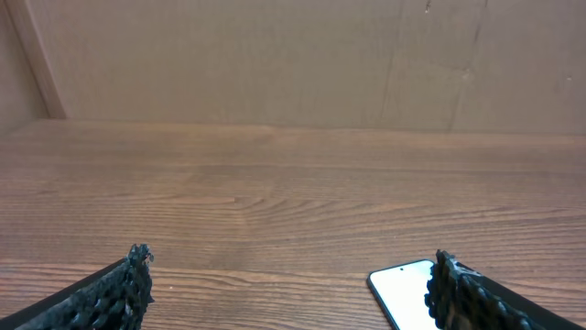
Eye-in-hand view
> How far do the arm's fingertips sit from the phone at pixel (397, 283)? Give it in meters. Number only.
0.226
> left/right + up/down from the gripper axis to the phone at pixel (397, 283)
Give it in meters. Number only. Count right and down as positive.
0.100, 0.153
